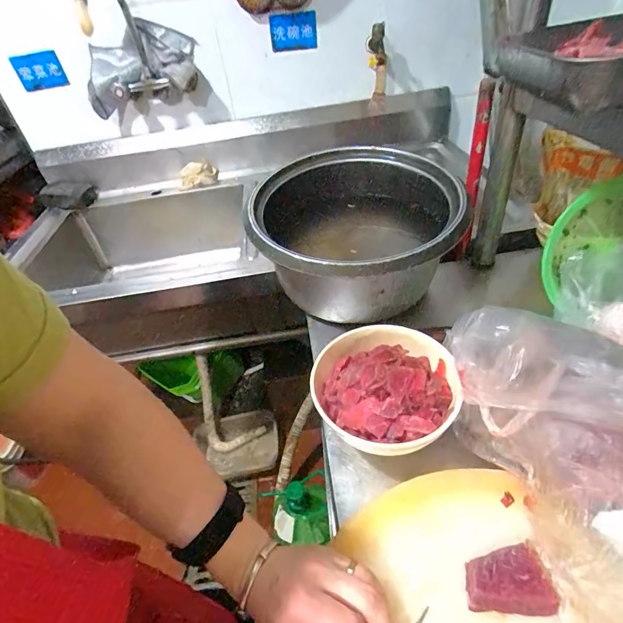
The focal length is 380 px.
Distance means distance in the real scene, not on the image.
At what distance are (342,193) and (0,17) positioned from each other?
3.021 ft

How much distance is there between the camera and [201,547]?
317 mm

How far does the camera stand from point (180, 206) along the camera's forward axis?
3.690 feet

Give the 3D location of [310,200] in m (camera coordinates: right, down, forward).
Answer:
(-0.002, -0.229, 0.777)

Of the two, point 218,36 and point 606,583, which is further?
point 218,36

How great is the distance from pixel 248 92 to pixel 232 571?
3.783 ft

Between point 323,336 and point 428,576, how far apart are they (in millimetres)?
350

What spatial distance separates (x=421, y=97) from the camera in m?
1.071

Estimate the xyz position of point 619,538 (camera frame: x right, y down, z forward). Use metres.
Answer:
(0.230, 0.170, 0.283)

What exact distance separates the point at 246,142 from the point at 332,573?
3.548 feet

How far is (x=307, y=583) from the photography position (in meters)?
0.287

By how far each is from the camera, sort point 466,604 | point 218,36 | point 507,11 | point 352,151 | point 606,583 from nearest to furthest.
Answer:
point 606,583 < point 466,604 < point 352,151 < point 507,11 < point 218,36

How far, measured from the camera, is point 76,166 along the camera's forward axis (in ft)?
3.511

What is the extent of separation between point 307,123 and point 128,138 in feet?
1.644

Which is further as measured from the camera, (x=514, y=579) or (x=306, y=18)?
(x=306, y=18)

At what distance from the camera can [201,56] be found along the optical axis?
3.219 feet

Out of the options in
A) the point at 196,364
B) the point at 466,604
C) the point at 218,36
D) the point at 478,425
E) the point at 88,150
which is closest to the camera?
the point at 466,604

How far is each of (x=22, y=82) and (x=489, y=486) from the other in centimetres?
132.7

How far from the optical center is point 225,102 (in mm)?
1033

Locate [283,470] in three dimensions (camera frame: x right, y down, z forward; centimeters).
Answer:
(-8.2, 47.3, 112.4)

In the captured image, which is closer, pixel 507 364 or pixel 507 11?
pixel 507 364

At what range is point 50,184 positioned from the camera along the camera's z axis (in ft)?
3.524

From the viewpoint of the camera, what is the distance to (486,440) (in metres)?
0.394
